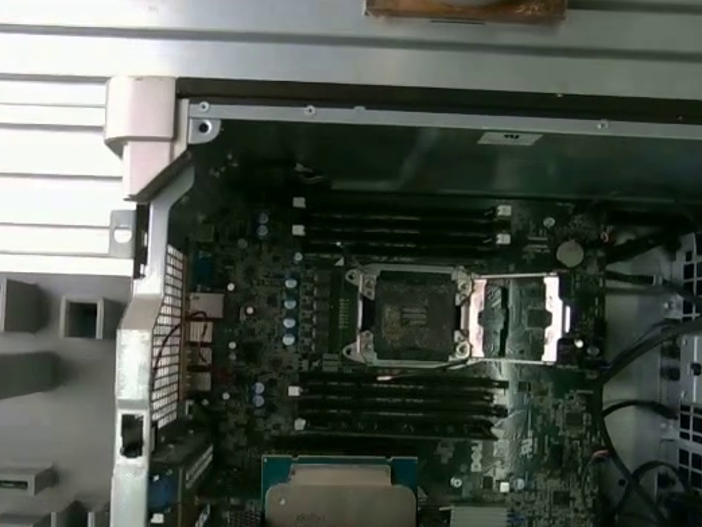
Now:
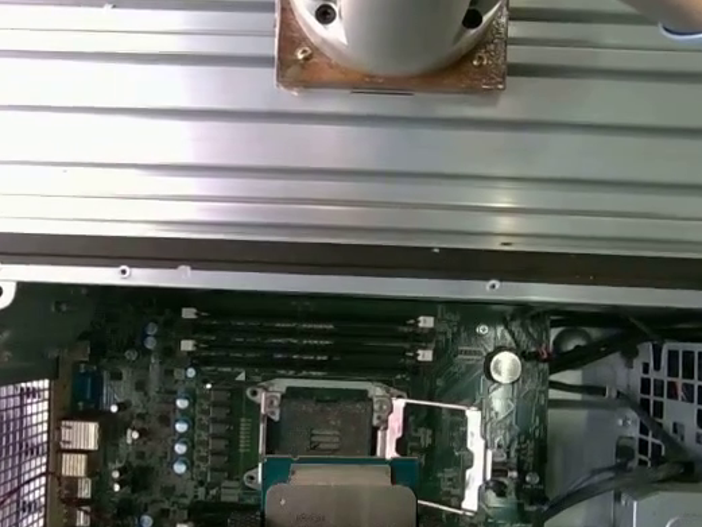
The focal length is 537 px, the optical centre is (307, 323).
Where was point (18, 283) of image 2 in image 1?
[222, 121]
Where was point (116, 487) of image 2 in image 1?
[233, 356]
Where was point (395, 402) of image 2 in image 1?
[477, 281]
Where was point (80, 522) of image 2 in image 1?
[202, 386]
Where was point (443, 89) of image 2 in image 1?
[511, 18]
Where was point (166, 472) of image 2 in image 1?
[273, 347]
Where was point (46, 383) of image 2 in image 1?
[181, 256]
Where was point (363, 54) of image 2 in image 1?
out of view
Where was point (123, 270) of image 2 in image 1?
[309, 109]
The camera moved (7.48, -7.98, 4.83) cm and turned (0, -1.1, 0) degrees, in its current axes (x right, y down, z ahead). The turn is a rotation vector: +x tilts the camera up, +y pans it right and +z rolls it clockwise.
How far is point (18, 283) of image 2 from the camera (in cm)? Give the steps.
In image 1: (222, 121)
Lens distortion: small
With the camera's turn undone = (222, 121) rotated by (0, 1.1, 0) degrees = (233, 122)
Parallax in x = 233 - 18 = 215 px
Pixels from centre = 233 - 307 = -74 px
Depth = (focal length * move right - pixels from centre * move ahead) / parallax = (537 * 7.48 - (-74) * 4.83) / 215 = (4016.76 - (-357.42)) / 215 = 4374.18 / 215 = 20.3 cm
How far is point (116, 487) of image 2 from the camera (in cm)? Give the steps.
In image 1: (233, 356)
Lens distortion: small
With the camera's turn undone = (233, 356) rotated by (0, 1.1, 0) degrees = (243, 356)
Parallax in y = 356 - 487 = -131 px
Pixels from centre = 356 - 323 = 33 px
Depth = (focal length * move down - pixels from centre * move ahead) / parallax = (537 * (-7.98) - 33 * 4.83) / (-131) = (-4285.26 - 159.39) / (-131) = -4444.65 / (-131) = 33.9 cm
